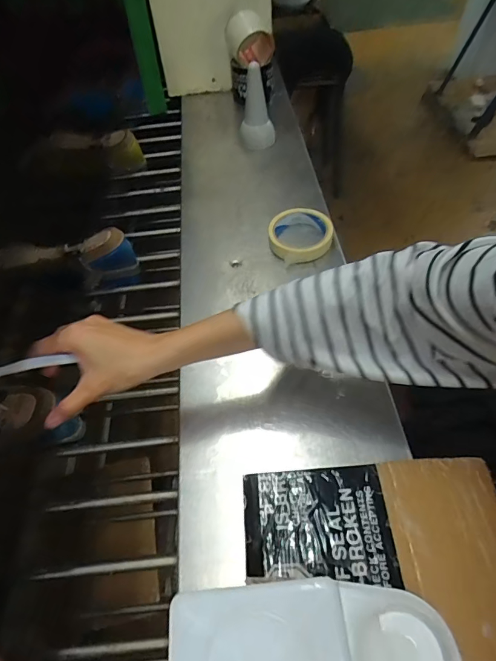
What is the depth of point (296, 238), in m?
0.59
